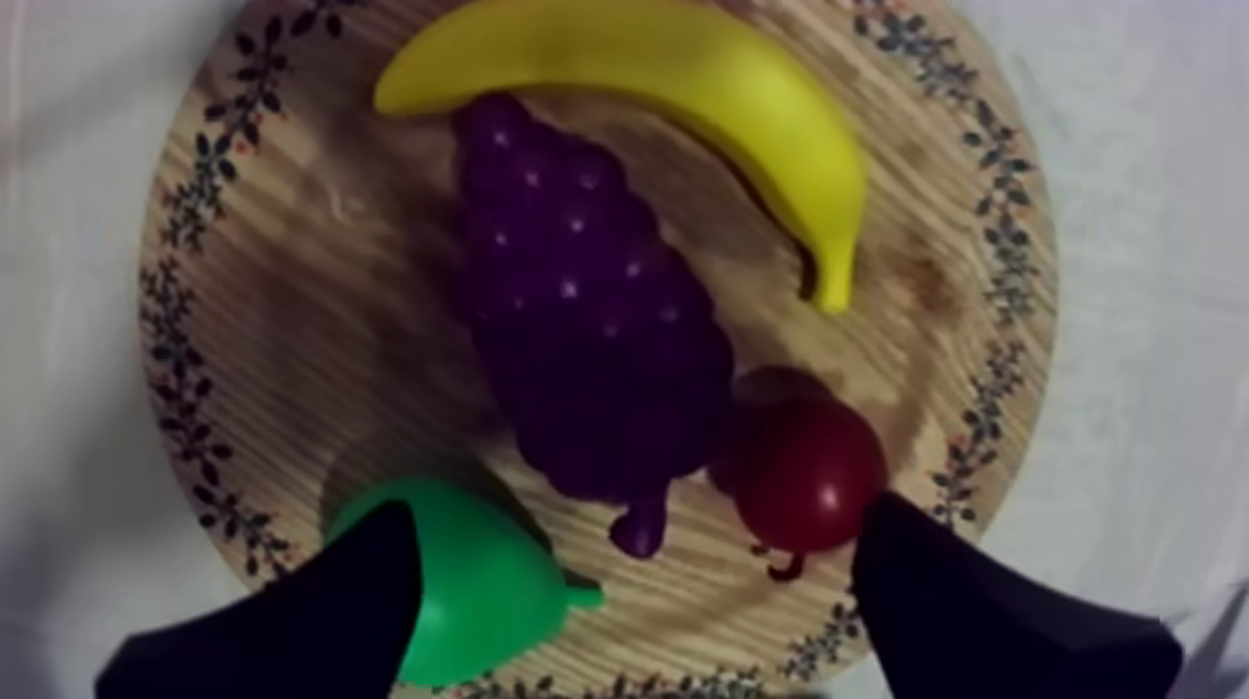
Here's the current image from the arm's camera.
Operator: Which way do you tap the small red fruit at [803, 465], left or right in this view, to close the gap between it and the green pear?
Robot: left
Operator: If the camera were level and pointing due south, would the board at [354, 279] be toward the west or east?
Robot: east
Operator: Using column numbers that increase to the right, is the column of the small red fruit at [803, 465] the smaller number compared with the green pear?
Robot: no
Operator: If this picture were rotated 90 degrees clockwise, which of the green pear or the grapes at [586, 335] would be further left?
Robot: the green pear
